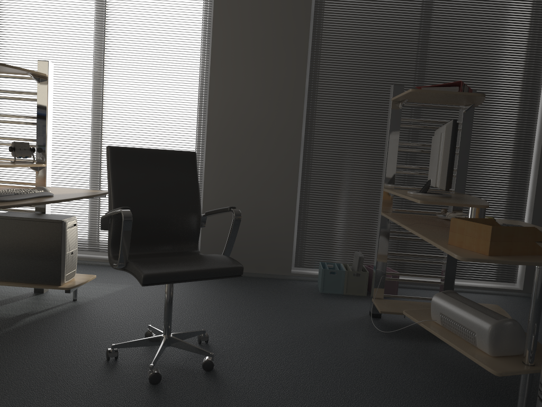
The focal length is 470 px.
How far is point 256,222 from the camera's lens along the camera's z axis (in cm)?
402

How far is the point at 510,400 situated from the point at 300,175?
241cm

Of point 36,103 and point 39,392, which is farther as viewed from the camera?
point 36,103

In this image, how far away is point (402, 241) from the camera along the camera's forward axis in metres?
4.09

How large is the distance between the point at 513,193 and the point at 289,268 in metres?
2.03

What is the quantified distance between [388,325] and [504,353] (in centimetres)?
113

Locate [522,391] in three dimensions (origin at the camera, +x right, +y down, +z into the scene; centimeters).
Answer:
(103, 77, 193)

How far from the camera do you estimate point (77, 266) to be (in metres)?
3.97

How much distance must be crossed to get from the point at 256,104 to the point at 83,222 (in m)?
1.83

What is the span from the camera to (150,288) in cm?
351

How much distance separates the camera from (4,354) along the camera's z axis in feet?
7.54

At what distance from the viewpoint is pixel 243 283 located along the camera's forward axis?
382 centimetres

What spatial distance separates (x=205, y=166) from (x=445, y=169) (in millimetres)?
2121

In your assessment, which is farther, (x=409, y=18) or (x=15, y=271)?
(x=409, y=18)

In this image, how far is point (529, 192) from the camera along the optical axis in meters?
4.05

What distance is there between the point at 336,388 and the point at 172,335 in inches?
33.5

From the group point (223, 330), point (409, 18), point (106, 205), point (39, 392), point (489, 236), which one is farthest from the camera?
point (106, 205)

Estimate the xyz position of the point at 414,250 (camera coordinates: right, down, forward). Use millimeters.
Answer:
(1253, 409, 4094)

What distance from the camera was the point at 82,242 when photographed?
4.14 metres

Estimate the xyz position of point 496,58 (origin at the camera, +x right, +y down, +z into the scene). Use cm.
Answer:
(188, -121, 392)

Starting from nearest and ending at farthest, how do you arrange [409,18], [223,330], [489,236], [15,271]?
[489,236] → [223,330] → [15,271] → [409,18]

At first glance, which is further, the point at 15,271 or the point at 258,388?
the point at 15,271

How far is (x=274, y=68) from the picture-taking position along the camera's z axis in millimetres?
3886
